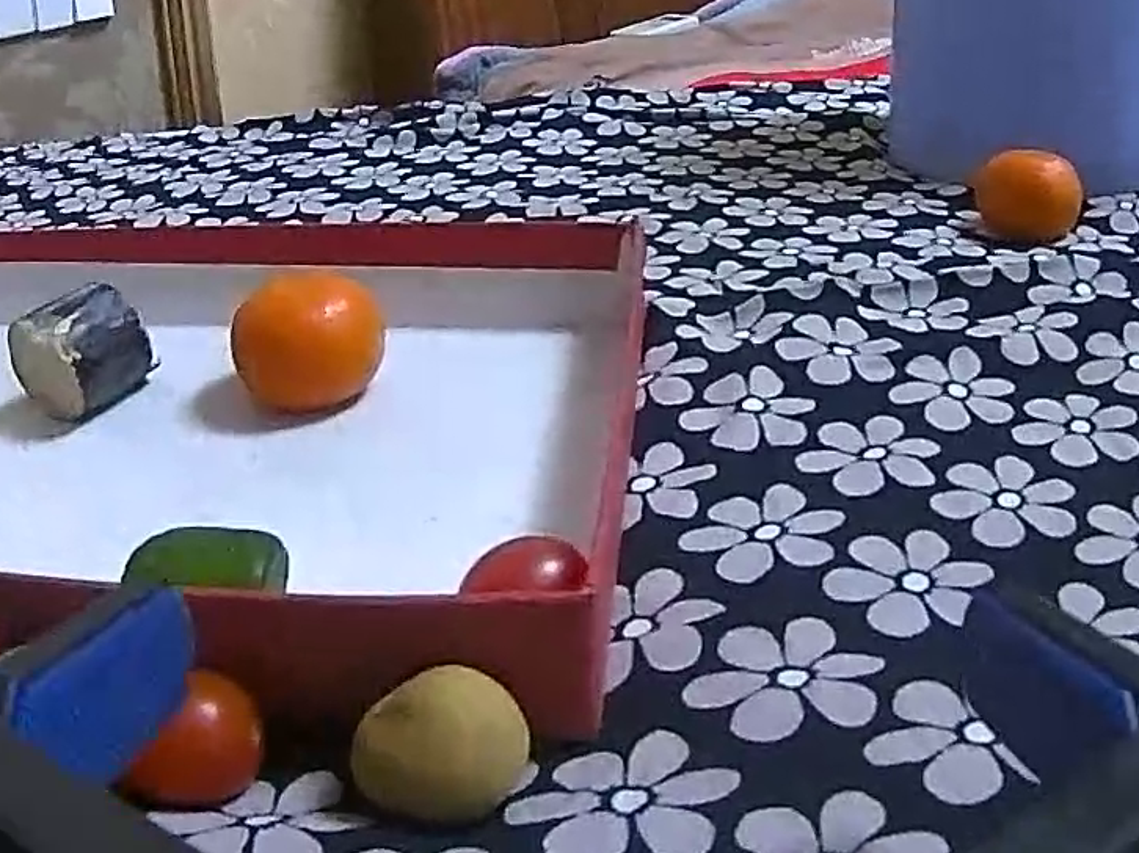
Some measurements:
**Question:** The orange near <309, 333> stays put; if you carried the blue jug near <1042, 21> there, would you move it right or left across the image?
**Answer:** left

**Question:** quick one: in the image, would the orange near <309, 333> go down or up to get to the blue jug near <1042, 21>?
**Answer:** up

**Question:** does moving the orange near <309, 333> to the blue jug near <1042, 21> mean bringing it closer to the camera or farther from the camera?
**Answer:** farther

